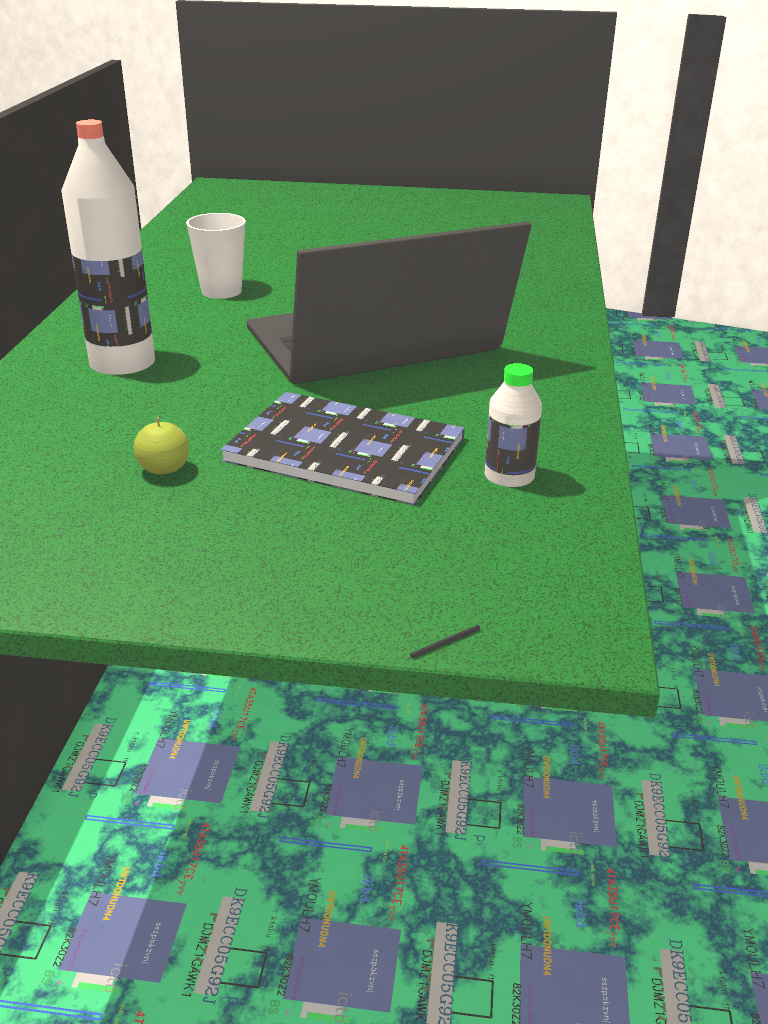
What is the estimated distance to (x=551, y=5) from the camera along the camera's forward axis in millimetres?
3639

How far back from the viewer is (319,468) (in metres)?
1.124

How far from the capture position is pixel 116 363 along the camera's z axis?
1.348m

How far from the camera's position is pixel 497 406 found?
108.5 centimetres

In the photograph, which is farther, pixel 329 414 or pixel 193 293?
pixel 193 293

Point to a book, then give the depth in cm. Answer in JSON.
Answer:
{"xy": [346, 447], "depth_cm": 116.5}

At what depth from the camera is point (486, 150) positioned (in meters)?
2.075

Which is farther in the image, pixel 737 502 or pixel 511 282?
pixel 737 502

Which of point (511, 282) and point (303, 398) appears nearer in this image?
point (303, 398)

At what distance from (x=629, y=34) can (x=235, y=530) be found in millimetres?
3226

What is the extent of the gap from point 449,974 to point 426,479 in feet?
3.158

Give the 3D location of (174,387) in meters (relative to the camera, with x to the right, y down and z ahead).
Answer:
(-0.272, -0.162, 1.326)

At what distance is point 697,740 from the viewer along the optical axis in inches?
83.06

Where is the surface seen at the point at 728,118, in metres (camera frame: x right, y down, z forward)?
(1.220, -1.393, 3.611)

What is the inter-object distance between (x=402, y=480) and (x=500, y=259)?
0.383m

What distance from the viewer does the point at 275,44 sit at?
201.9cm

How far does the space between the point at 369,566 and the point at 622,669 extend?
264mm

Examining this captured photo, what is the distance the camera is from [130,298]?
51.64 inches
